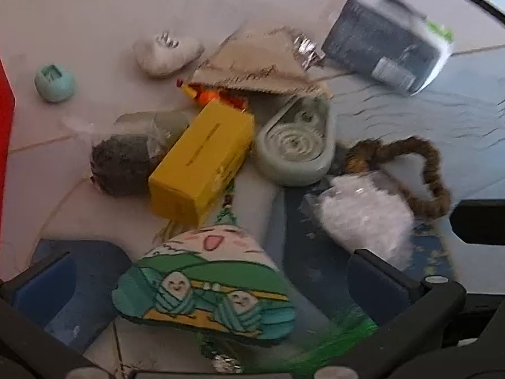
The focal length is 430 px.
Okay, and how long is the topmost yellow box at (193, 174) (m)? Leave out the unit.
0.078
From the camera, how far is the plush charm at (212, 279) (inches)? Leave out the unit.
6.8
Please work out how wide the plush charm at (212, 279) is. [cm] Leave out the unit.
6.9
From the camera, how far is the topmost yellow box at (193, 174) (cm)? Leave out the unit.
22.8
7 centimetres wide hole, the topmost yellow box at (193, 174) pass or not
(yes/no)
Yes
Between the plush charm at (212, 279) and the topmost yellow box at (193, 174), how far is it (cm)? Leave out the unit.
6.9
